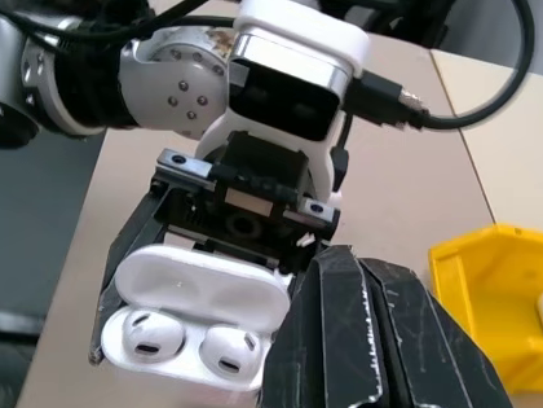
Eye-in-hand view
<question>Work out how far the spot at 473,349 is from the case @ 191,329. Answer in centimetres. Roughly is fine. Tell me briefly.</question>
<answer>Somewhere around 10 cm.</answer>
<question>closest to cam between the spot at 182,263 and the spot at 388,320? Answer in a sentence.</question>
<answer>That would be the spot at 388,320.</answer>
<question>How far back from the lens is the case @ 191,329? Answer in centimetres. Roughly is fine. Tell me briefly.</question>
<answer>About 15 cm.</answer>
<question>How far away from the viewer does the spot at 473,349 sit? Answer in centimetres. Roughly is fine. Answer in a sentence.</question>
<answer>That's 6 cm.</answer>
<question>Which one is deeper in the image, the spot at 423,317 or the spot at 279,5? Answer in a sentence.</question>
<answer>My answer is the spot at 279,5.</answer>
